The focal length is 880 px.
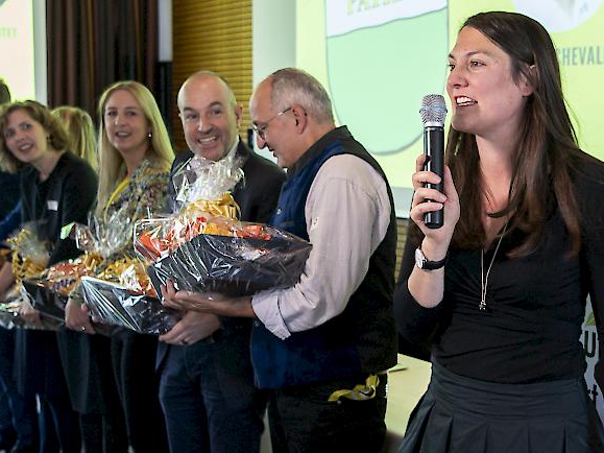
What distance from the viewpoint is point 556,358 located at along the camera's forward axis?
61.0 inches

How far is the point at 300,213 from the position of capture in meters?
2.22

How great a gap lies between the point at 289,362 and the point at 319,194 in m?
0.43

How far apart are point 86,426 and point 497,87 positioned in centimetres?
249

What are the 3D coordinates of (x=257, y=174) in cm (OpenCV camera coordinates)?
(-13, -16, 264)

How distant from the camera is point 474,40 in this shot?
1.56 meters

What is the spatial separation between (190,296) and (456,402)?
87 cm

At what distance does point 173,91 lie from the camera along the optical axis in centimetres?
668

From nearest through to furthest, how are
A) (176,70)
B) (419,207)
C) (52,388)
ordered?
(419,207)
(52,388)
(176,70)

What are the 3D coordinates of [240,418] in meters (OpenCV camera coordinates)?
(-0.18, 0.56, 2.56)

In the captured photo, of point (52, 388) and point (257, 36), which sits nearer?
point (52, 388)

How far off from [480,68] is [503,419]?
62 centimetres

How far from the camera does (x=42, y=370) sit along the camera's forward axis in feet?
11.9

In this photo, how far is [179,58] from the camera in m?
6.61

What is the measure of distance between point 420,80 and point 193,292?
1.83 metres

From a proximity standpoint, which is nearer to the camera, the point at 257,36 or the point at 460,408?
the point at 460,408

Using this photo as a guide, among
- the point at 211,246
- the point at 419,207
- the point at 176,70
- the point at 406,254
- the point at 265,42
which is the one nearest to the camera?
the point at 419,207

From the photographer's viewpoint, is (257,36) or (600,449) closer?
(600,449)

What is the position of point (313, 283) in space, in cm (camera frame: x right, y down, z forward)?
(3, 14, 211)

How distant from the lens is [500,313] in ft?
5.13

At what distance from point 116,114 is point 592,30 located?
1.63 meters

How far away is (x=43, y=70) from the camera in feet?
20.7

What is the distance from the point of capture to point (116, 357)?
3.12 metres
